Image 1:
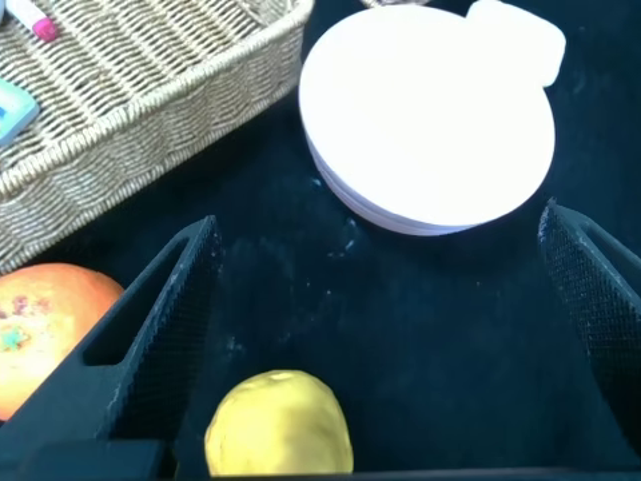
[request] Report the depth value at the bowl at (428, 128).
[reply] About 0.266 m.
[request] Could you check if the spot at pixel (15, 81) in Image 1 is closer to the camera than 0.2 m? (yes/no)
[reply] No.
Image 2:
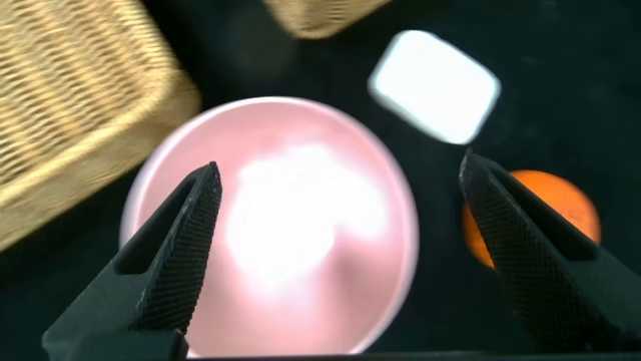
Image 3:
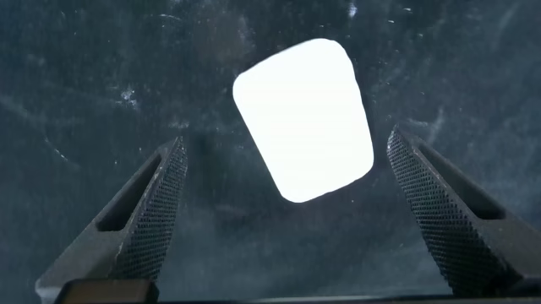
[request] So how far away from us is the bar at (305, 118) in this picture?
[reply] About 0.150 m.
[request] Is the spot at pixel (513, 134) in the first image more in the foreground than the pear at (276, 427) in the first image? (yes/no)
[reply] No.
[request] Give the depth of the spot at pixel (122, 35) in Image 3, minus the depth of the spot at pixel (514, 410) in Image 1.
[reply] -0.130 m.
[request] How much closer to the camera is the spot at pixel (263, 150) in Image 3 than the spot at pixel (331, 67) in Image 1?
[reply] 0.095 m.
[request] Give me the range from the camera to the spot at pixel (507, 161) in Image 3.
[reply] About 0.210 m.
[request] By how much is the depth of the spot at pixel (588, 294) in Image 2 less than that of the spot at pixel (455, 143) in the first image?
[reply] 0.198 m.
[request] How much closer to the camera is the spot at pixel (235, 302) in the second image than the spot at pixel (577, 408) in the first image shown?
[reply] 0.056 m.
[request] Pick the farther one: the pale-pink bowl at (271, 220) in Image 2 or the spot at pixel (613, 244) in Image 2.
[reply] The spot at pixel (613, 244) in Image 2.
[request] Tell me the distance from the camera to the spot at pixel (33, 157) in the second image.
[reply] About 0.218 m.
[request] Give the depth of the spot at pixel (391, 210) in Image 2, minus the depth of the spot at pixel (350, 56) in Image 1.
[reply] -0.081 m.
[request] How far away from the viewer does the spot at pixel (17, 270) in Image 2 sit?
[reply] About 0.217 m.
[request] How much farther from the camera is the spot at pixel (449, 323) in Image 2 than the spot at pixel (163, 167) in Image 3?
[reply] 0.152 m.
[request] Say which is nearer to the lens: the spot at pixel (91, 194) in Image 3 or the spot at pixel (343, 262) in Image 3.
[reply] The spot at pixel (91, 194) in Image 3.
